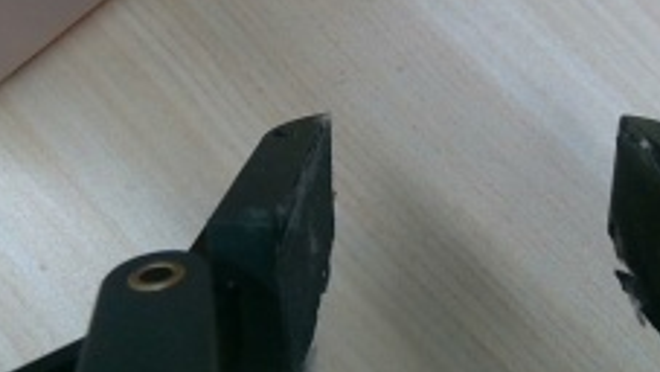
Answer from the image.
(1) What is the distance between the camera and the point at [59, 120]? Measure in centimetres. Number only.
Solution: 14.5
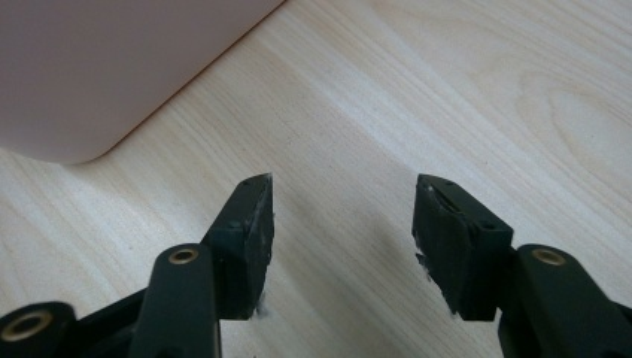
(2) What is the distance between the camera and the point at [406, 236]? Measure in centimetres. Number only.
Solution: 12.0
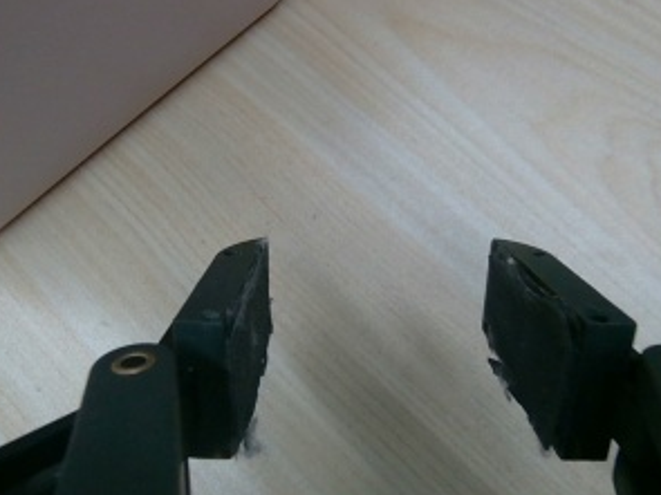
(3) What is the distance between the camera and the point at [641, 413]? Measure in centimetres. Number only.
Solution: 6.4
